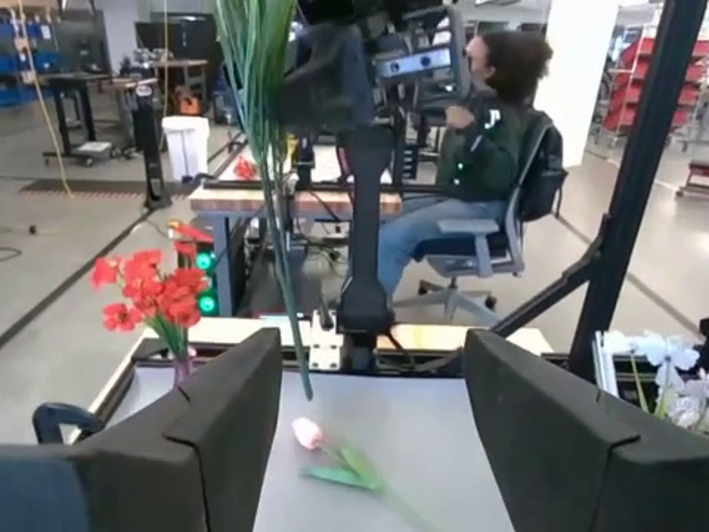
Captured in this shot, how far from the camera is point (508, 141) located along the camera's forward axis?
5.183 ft

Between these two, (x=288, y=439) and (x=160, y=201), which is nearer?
(x=288, y=439)

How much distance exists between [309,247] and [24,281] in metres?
1.768

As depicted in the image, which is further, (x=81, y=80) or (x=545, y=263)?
(x=81, y=80)

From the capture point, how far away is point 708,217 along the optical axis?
4354mm

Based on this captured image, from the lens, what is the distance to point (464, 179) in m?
1.704

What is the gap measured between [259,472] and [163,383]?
0.722 metres

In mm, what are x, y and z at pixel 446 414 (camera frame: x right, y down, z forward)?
(135, 218, 704)

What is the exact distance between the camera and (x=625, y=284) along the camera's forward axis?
309.6 centimetres

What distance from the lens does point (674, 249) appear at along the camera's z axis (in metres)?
3.674

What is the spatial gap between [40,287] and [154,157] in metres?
1.870

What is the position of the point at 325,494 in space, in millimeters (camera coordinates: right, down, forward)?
(-35, 275, 571)

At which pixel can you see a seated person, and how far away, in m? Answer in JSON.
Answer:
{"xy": [486, 139], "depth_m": 1.601}

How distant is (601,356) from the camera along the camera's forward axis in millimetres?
742

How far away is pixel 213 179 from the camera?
6.174ft

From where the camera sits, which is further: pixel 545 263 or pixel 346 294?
pixel 545 263

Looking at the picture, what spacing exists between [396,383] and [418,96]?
0.545 meters

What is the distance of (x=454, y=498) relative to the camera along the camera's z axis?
0.576m
